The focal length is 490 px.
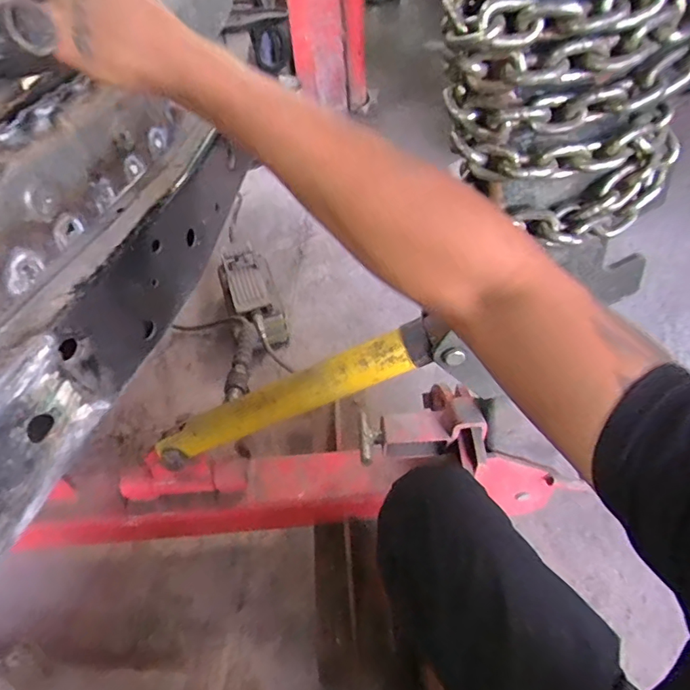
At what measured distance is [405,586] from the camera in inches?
19.69

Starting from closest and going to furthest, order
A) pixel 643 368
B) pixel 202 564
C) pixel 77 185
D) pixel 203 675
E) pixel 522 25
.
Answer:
pixel 643 368 → pixel 522 25 → pixel 77 185 → pixel 203 675 → pixel 202 564

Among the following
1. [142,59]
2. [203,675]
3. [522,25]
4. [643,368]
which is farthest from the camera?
[203,675]

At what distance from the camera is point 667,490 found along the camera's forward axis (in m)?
0.235

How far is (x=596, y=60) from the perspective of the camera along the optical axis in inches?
14.25

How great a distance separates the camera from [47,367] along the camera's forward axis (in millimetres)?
374

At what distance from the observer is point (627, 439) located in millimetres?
241

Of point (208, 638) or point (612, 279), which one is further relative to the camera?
point (208, 638)

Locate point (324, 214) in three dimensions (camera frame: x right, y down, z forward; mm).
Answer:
(-14, -86, 326)

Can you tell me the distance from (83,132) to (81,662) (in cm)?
82.5

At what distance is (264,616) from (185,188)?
2.380 ft

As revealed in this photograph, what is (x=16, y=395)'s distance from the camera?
0.353 meters

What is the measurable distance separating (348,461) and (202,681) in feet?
1.352

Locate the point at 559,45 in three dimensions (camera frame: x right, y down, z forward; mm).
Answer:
(154, -215, 355)

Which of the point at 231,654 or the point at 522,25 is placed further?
the point at 231,654

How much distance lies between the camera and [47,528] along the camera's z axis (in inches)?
31.87

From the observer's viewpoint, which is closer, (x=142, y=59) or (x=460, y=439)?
(x=142, y=59)

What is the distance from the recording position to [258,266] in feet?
4.073

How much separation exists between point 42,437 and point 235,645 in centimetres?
62.4

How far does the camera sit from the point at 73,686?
0.780 m

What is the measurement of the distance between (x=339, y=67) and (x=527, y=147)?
177.8cm

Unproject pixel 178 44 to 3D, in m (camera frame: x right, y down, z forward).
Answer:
(-0.099, -0.180, 0.295)

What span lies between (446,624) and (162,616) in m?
0.607
